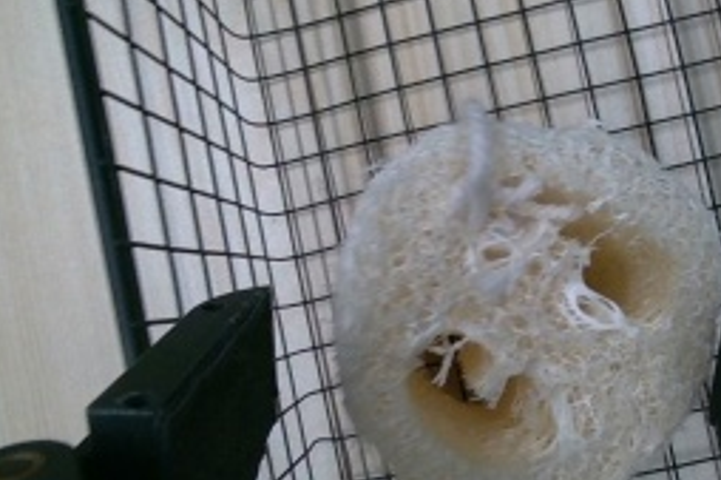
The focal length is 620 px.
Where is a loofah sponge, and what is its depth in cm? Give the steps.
Location: (532, 276)
Edge pixels: (335, 300), (711, 338)
Size in the image = sqrt((711 - 335)^2 + (338 - 300)^2) = 378 px
True size ≈ 5.6 cm
Distance = focal length * true size / size in the image = 620 * 5.6 / 378 = 9.2 cm
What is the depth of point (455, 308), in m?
0.09
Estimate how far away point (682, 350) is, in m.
0.09
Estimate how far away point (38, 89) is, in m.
0.18
